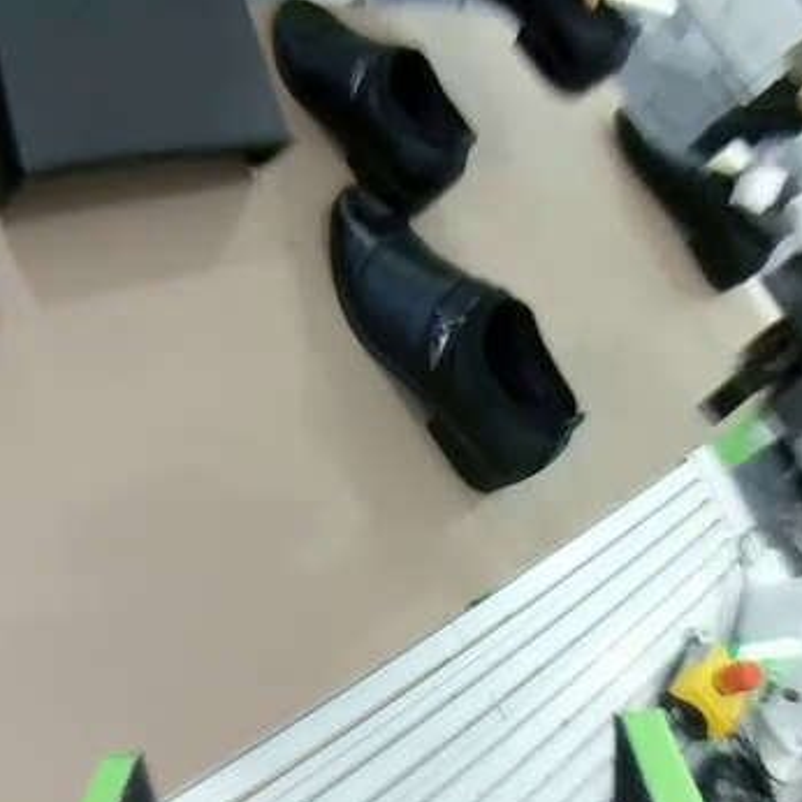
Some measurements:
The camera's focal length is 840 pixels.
<question>Tell me how wide the black dress shoe near 443,327 is. In millimetres, please.</question>
<answer>101 millimeters.</answer>
